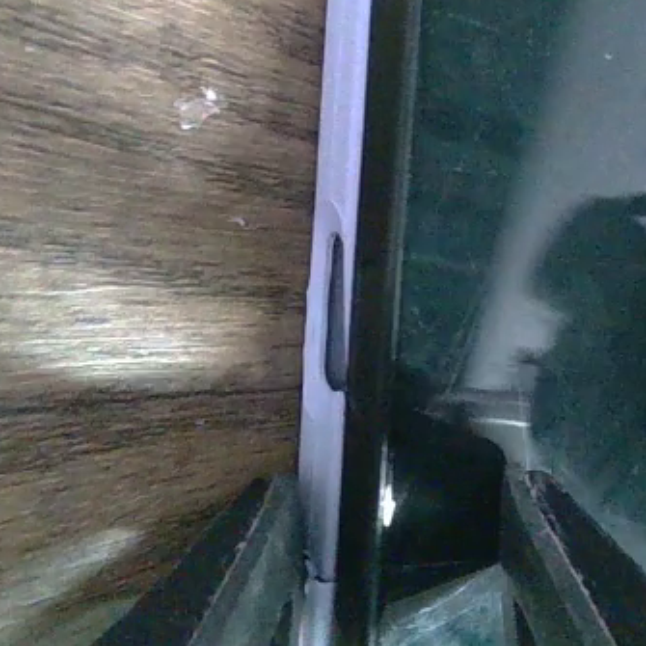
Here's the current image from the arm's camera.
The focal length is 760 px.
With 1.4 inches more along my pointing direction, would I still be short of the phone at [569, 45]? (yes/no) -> No
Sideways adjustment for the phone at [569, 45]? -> 0.8 inches to the right
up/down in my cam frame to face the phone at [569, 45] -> Up
